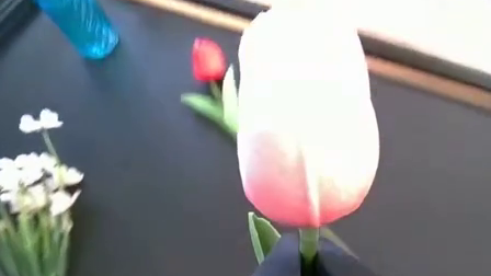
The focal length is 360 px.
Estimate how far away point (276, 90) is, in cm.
7.5
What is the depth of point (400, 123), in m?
0.368
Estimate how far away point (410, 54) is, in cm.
38.6
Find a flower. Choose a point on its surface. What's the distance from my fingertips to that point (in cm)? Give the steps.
Where the fingertips would meet: pixel (313, 250), depth: about 10.9 cm
Flower: pixel (307, 118), depth: about 7.3 cm
Ahead = object depth - fingertip depth = 7.3 - 10.9 = -3.6 cm
Right of the fingertips: about -0.5 cm
Down from the fingertips: about -3.3 cm
Total distance = sqrt(ahead^2 + right^2 + down^2) = sqrt((-3.6)^2 + (-0.5)^2 + (-3.3)^2) = 4.9 cm
